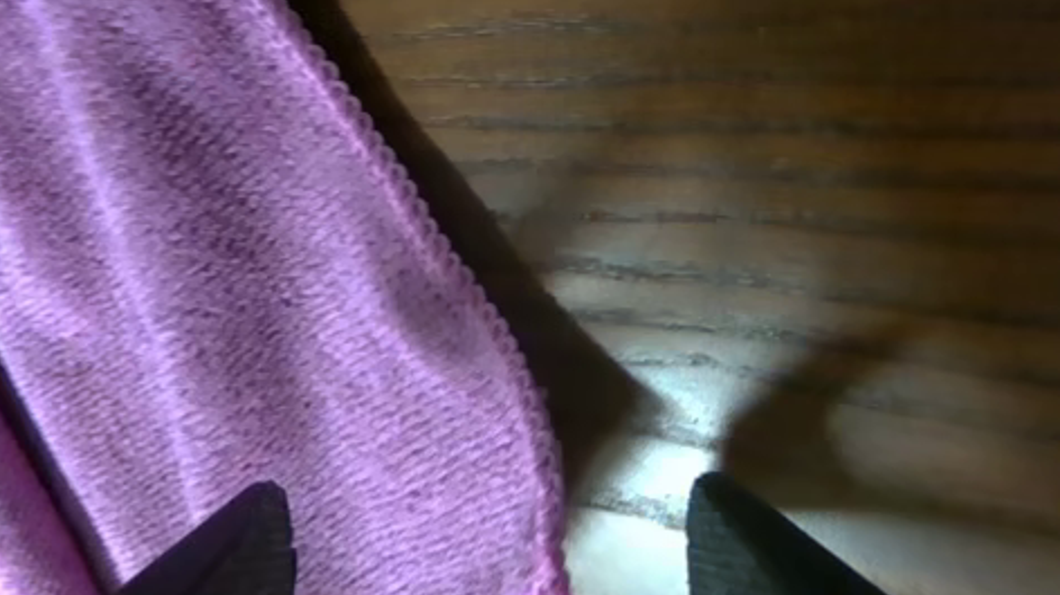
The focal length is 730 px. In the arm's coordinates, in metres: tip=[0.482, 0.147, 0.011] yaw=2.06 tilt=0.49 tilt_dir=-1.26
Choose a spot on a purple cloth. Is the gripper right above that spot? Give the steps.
Purple cloth: pixel (245, 333)
Where the gripper would land: (517, 480)
Error right in the picture ≈ -0.047 m
Error up in the picture ≈ 0.015 m
Picture right, in the arm's axes = (cos(yaw), sin(yaw)) = (cos(2.06), sin(2.06)) = (-0.470, 0.883)
Picture up, in the arm's axes = (-sin(yaw), cos(yaw)) = (-0.883, -0.470)
Move = error right × picture right + error up × picture up = -0.047 × (-0.470, 0.883) + 0.015 × (-0.883, -0.470) = (0.009, -0.049) m
Goal = tip + move = (0.482, 0.147) + (0.009, -0.049) = (0.491, 0.098) m
Length of the move = √(0.009² + (-0.049)²) = 0.050 m
Lined up (within 0.02 m)? 0.050 ≥ 0.02, so no
